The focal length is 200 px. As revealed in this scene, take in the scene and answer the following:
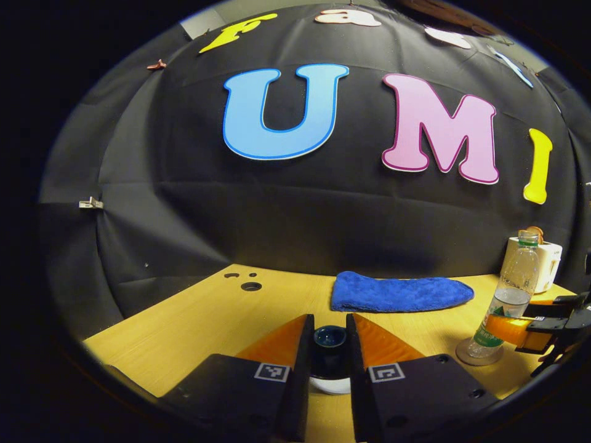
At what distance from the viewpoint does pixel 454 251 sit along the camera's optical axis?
0.408 metres

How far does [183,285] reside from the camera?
0.588 meters

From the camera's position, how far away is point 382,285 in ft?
1.448

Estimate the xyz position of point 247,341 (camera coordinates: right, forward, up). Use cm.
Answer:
(-8.8, 25.9, -22.1)

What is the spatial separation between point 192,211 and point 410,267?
0.677 metres

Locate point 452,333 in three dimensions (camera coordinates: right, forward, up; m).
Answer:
(0.276, 0.209, -0.239)

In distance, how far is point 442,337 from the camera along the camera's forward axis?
211mm

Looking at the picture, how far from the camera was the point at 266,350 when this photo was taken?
88 millimetres

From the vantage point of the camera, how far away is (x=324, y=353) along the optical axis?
102 mm

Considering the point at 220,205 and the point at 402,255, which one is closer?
the point at 402,255

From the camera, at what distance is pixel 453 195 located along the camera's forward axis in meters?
0.366

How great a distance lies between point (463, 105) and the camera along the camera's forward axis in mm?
270

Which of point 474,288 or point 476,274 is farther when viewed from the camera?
point 476,274

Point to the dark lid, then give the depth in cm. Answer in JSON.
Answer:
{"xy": [330, 347], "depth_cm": 10.4}

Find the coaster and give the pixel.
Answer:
(479,356)

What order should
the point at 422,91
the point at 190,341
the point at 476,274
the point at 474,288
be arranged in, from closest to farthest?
the point at 190,341
the point at 422,91
the point at 474,288
the point at 476,274

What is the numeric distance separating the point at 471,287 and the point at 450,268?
102 mm

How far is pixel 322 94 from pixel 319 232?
0.398m

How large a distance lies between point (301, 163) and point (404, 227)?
30.9 cm
